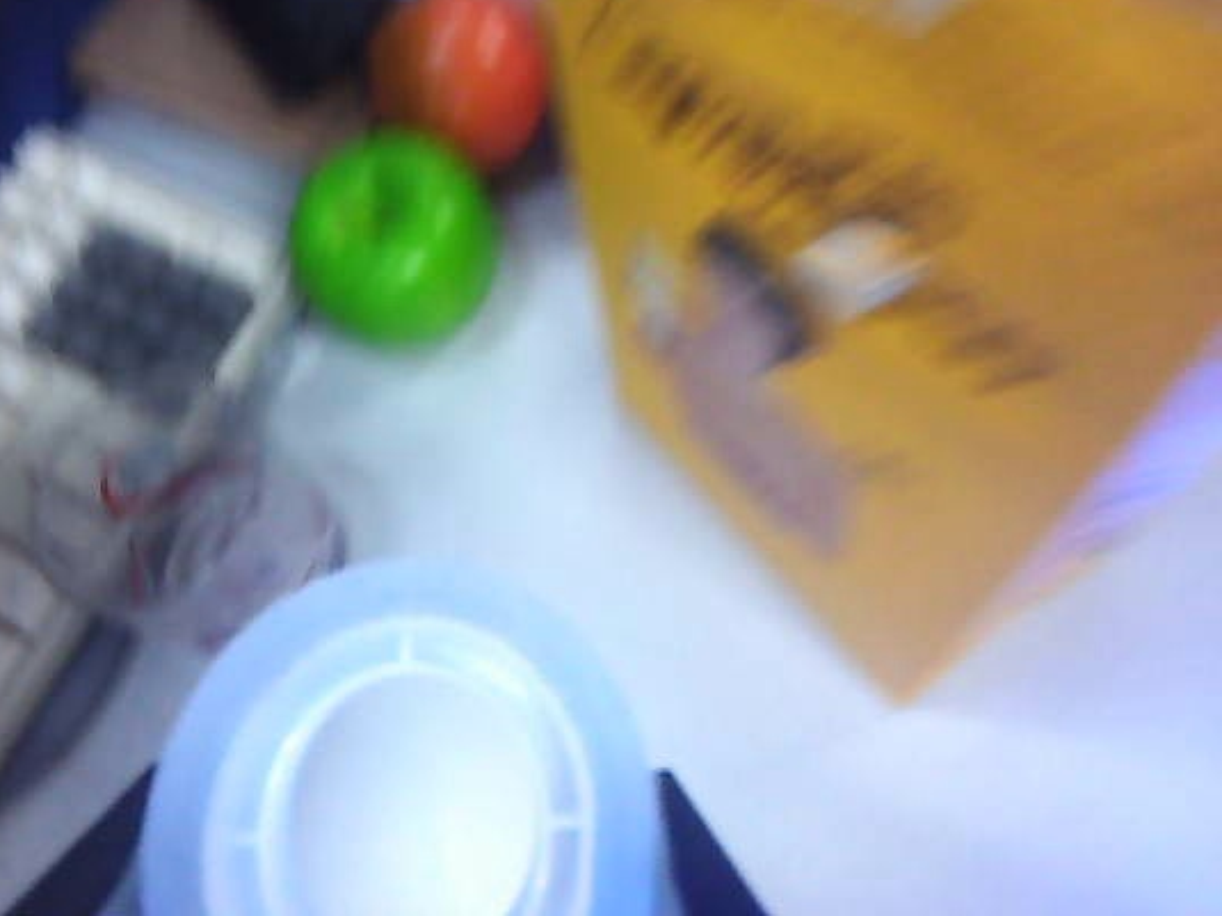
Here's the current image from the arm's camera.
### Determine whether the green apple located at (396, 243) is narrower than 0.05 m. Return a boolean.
False

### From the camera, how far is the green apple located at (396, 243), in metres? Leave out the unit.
0.378

